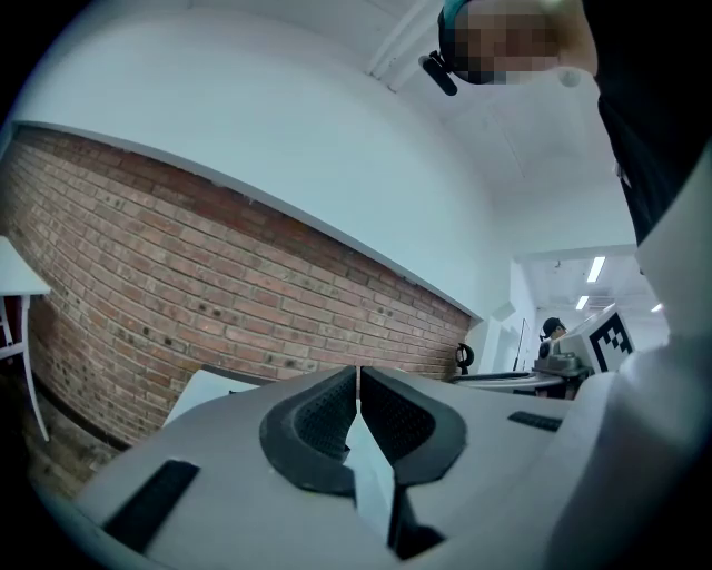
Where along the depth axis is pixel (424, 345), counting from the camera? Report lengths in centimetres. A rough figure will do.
About 107 centimetres.
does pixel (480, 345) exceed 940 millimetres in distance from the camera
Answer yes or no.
Yes.
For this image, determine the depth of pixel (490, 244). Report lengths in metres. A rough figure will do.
About 1.45 metres.
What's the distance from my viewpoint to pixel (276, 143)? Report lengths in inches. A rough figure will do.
About 19 inches.
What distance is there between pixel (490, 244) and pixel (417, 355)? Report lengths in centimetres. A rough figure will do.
About 138 centimetres.
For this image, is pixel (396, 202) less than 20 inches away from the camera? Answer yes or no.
No.
